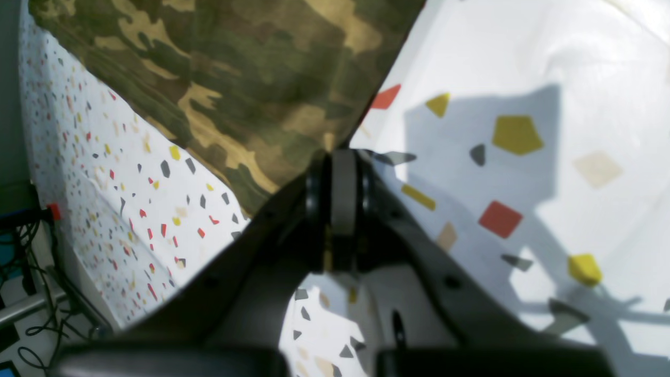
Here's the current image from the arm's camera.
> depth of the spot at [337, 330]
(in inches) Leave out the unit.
5.9
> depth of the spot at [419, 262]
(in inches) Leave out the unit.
2.7
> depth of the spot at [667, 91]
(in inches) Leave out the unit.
2.6
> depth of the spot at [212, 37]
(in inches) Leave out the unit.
5.9
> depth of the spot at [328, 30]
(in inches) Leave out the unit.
4.4
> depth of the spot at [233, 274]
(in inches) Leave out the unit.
2.6
